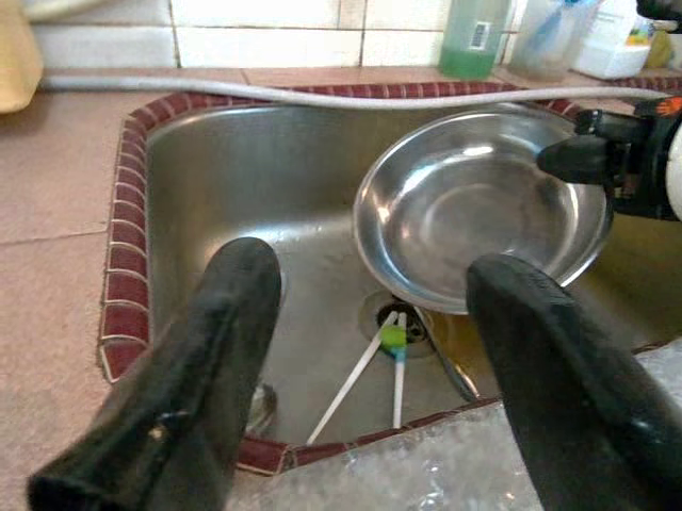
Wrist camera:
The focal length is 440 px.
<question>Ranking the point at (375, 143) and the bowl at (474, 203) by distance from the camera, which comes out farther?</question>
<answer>The point at (375, 143), by depth.</answer>
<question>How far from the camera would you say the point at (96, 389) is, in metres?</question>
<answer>The camera is 0.145 m from the point at (96, 389).</answer>
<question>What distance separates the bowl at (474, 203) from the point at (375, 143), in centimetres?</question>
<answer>Around 13.9 cm.</answer>
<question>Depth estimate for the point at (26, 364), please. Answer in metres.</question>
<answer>Maybe 0.149 m.</answer>
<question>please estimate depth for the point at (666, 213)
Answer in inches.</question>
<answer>Looks like 9.4 in.</answer>
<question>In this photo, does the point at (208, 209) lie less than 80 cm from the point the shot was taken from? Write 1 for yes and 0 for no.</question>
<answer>1</answer>
